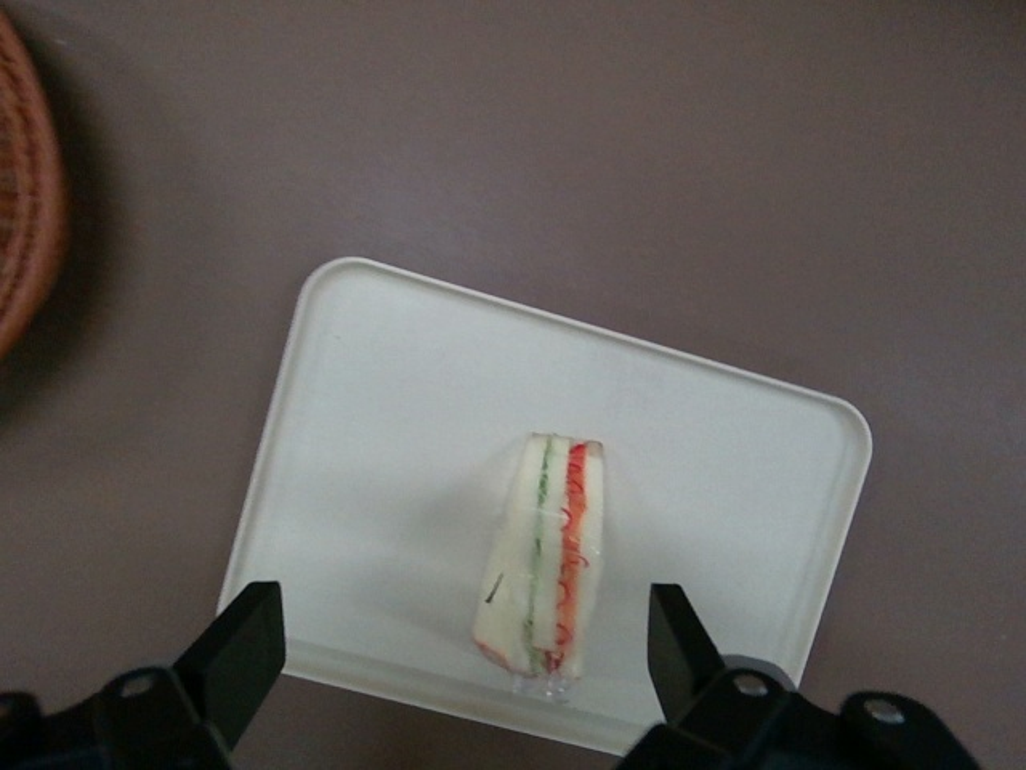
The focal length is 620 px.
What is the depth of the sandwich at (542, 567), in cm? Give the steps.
Actual span ≈ 14.2 cm
Opposite edges: (522, 677), (567, 438)
Span in the image = √((567 − 522)² + (677 − 438)²) = 243 px
Depth = focal length × actual span ÷ span in the image = 620 × 14.2 ÷ 243 = 36.2 cm
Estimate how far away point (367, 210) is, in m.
0.39
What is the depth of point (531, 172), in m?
0.39
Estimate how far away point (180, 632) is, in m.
0.39
